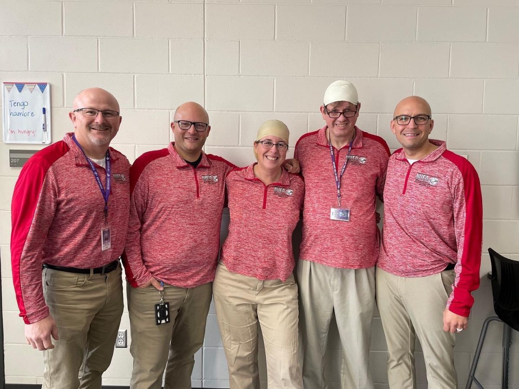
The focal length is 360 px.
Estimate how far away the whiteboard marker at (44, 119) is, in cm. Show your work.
Opposite edges: (44, 107), (44, 131)
Physical span parallel to the image plane ≈ 16.4 cm
Apparent span = 131 − 107 = 24 px
Depth = focal length × physical span / apparent span = 360 × 16.4 / 24 = 246.0 cm
